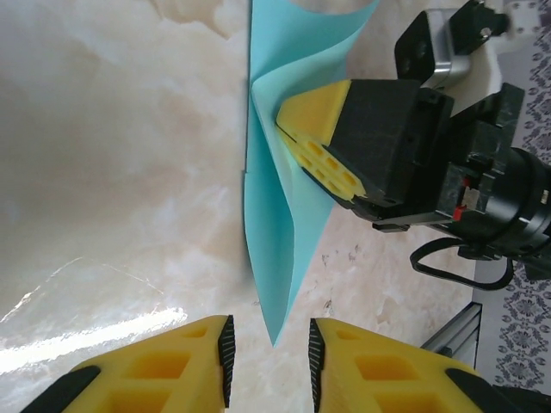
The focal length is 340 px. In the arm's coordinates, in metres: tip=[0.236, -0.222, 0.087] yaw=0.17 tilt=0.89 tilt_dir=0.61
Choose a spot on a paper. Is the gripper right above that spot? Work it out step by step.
Paper: pixel (277, 207)
Where the gripper would land: (140, 275)
Gap right in the picture ≈ 0.083 m
Gap up in the picture ≈ 0.023 m
Picture right, in the arm's axes = (cos(yaw), sin(yaw)) = (cos(0.17), sin(0.17)) = (0.986, 0.169)
Picture up, in the arm's axes = (-sin(yaw), cos(yaw)) = (-0.169, 0.986)
Move = gap right × picture right + gap up × picture up = 0.083 × (0.986, 0.169) + 0.023 × (-0.169, 0.986) = (0.078, 0.037) m
Goal = tip + move = (0.236, -0.222) + (0.078, 0.037) = (0.314, -0.185) m
Distance to move = √(0.078² + 0.037²) = 0.086 m
Lined up (within 0.02 m)? 0.086 ≥ 0.02, so no
